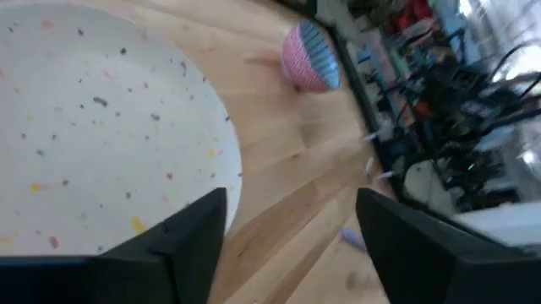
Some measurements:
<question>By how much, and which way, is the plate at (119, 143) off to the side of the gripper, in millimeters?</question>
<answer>left: 120</answer>
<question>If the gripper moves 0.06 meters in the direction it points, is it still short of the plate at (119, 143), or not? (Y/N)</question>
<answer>Y.</answer>
